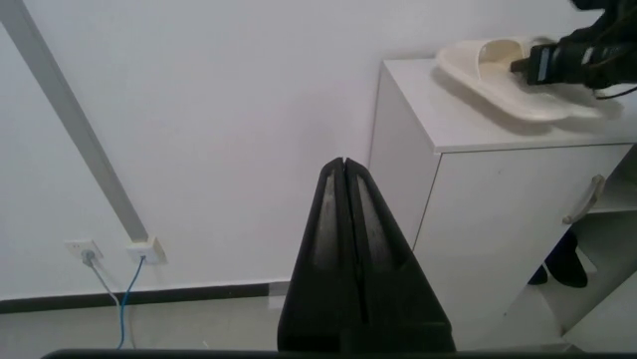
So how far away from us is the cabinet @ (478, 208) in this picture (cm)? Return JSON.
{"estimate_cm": 41.3}

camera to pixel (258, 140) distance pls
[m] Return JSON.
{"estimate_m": 0.635}

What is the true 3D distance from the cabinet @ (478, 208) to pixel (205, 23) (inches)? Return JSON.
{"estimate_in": 18.4}

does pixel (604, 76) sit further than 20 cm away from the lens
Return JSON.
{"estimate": true}

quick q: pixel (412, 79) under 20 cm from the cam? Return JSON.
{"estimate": false}

